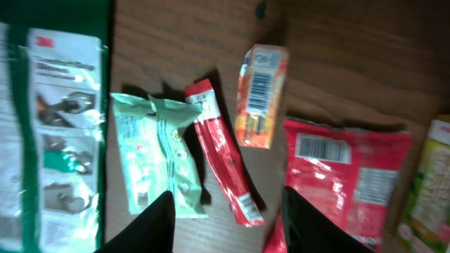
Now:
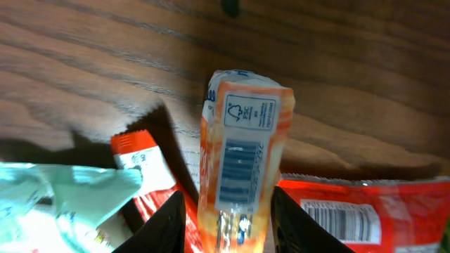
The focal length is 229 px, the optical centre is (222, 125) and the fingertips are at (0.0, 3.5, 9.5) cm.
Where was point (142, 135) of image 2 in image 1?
[205, 82]
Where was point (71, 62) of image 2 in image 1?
[169, 43]
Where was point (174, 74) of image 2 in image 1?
[225, 52]
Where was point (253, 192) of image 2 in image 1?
[266, 102]
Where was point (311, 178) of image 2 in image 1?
[306, 122]
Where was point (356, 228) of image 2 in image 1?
[333, 152]
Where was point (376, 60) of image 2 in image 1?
[351, 47]
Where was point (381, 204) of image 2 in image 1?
[353, 142]
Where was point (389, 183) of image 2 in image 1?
[361, 130]
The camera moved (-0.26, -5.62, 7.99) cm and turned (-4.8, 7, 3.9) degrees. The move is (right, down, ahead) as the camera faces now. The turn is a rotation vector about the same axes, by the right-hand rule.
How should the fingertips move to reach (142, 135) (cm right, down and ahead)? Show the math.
In image 1: (205, 82)
Lens distortion: small
Corrected for the turn = (205, 82) rotated by (4.8, -7, -3.9) degrees = (172, 63)
Shift in y = 63 - 135 = -72 px
Pixels from centre = 63 - 125 = -62 px
Depth = (focal length * move down - pixels from centre * move ahead) / shift = (229 * (-5.62) - (-62) * 7.99) / (-72) = (-1286.98 - (-495.38)) / (-72) = -791.6 / (-72) = 11.0 cm
Right of the camera = (x - centre x) * depth / focal length = (142 - 222) * 11.0 / 229 = -3.8 cm
Down from the camera = (y - centre y) * depth / focal length = (135 - 125) * 11.0 / 229 = 0.5 cm
Offset = (right, down, depth) - fingertips = (-3.8, 0.5, 11.0) - (0.0, 3.5, 9.5) = (-3.8, -3.0, 1.5) cm
Between the fingers? no
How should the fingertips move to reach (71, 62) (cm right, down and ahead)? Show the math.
In image 1: (169, 43)
Lens distortion: small
Corrected for the turn = (169, 43) rotated by (4.8, -7, -3.9) degrees = (129, 22)
Shift in x = 129 - 71 = 58 px
Pixels from centre = 129 - 222 = -93 px
Depth = (focal length * move right - pixels from centre * move ahead) / shift = (229 * (-0.26) - (-93) * 7.99) / 58 = (-59.54 - (-743.07)) / 58 = 683.53 / 58 = 11.8 cm
Right of the camera = (x - centre x) * depth / focal length = (71 - 222) * 11.8 / 229 = -7.8 cm
Down from the camera = (y - centre y) * depth / focal length = (62 - 125) * 11.8 / 229 = -3.2 cm
Offset = (right, down, depth) - fingertips = (-7.8, -3.2, 11.8) - (0.0, 3.5, 9.5) = (-7.8, -6.7, 2.3) cm
Between the fingers? no
